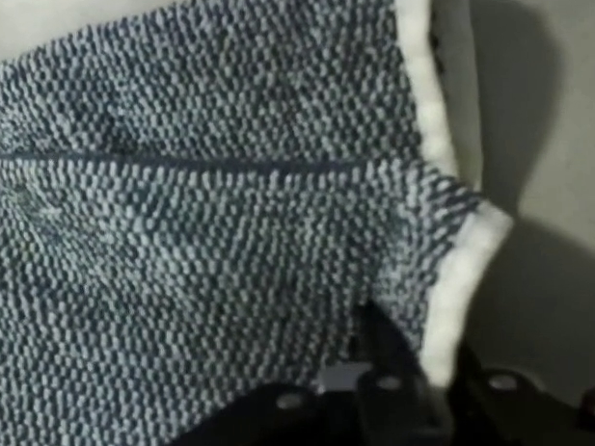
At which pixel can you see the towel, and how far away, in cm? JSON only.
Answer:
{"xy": [98, 308], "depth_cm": 19.7}

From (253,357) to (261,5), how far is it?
0.088 m

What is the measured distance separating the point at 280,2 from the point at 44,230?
90mm

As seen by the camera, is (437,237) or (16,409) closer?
(437,237)

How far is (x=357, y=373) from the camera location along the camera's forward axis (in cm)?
14.4

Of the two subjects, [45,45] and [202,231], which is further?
[45,45]

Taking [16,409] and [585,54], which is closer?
[585,54]

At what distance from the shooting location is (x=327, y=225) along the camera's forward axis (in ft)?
0.555

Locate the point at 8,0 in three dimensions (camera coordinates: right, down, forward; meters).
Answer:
(-0.091, -0.070, 0.226)

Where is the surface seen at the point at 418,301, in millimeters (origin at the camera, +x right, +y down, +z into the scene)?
(25, 16, 148)

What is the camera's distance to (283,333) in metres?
0.178

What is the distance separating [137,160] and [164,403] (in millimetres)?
67

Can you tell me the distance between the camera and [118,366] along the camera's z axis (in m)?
0.196

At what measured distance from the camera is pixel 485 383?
12.8 cm

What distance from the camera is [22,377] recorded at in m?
0.207

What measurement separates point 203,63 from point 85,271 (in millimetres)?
66

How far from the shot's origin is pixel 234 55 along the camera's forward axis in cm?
18.1

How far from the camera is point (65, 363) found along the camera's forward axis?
0.660 feet
